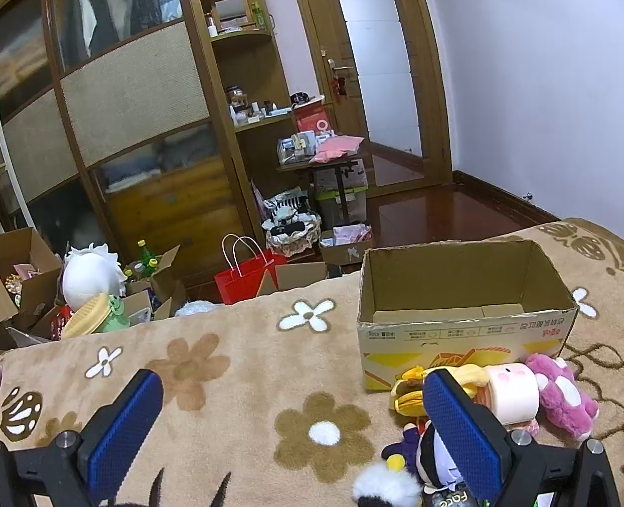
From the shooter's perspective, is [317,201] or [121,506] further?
[317,201]

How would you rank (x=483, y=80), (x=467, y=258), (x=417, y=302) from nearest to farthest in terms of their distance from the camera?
(x=467, y=258), (x=417, y=302), (x=483, y=80)

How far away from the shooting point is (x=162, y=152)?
51.04 inches

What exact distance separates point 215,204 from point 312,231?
479 millimetres

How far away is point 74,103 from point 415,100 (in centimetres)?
204.6

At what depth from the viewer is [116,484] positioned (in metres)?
0.056

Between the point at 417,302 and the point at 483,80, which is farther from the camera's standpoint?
the point at 483,80

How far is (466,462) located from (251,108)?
156.9 centimetres

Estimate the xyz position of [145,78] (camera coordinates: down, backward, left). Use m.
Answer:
(-0.769, -1.025, 0.686)

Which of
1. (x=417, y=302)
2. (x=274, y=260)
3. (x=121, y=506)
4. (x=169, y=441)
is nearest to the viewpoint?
(x=121, y=506)

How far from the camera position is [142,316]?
858 mm

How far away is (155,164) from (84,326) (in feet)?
2.993

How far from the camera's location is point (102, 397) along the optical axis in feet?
1.239

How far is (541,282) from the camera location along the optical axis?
317mm

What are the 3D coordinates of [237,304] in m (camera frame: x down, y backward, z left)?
(0.093, -0.549, 0.137)

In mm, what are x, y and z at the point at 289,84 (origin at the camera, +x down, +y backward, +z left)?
(-1028, -1674, 119)

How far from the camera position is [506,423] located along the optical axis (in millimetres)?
217

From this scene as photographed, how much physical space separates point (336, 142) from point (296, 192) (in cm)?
43.8

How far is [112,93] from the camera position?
1.011 meters

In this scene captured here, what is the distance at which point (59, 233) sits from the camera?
130.5cm

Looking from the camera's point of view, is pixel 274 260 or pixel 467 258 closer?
pixel 467 258

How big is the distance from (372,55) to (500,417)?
214.2 cm

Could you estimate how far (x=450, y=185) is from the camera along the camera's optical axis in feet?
7.262
